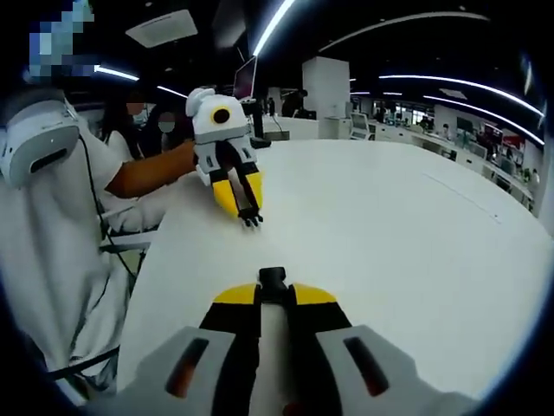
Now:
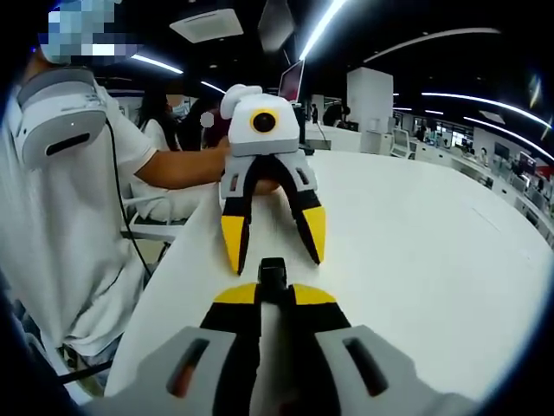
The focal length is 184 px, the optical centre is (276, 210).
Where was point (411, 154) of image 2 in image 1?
[371, 136]
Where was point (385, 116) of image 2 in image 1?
[342, 102]
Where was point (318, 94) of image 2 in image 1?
[274, 87]
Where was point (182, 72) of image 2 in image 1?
[138, 79]
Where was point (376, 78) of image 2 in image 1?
[331, 66]
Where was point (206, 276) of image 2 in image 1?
[190, 258]
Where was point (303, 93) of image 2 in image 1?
[257, 88]
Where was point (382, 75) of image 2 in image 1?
[337, 63]
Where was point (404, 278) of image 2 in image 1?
[364, 238]
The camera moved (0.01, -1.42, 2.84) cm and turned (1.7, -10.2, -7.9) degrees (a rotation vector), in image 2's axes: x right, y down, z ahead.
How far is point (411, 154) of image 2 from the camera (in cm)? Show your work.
Same point in image 1: (371, 136)
Lens distortion: too large to triangulate
Depth by eye ≈ 255.8 cm
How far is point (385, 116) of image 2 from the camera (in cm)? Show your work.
Same point in image 1: (342, 102)
Lens distortion: too large to triangulate
Depth by eye ≈ 383.1 cm
